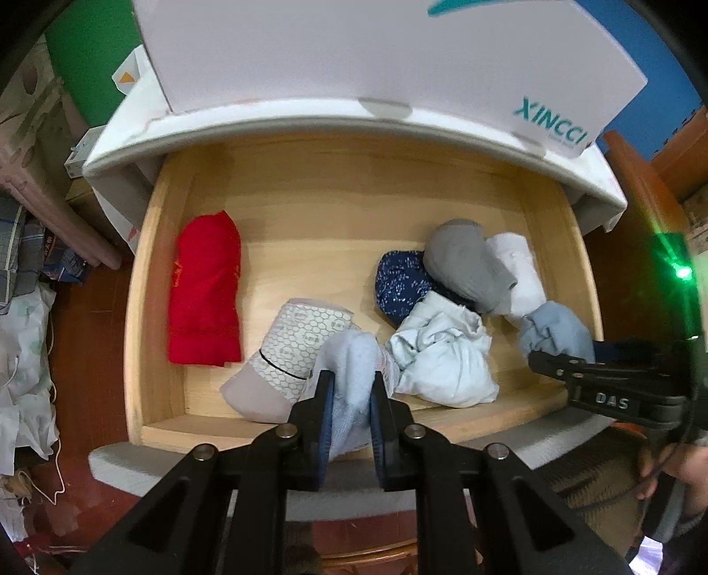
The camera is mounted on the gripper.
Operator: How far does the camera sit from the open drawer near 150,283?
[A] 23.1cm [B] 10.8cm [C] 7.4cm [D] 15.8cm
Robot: D
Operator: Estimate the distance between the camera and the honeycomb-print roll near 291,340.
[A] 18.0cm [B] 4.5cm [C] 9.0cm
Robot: A
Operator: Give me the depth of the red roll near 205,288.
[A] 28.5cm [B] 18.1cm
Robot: B
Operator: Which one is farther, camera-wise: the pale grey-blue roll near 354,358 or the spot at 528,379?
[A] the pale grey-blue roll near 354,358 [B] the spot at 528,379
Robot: B
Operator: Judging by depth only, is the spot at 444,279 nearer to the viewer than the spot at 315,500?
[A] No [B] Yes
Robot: A
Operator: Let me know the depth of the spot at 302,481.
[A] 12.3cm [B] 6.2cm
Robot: B
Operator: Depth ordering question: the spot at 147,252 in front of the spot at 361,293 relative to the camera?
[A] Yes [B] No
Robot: A
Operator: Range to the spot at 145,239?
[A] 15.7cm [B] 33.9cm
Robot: A
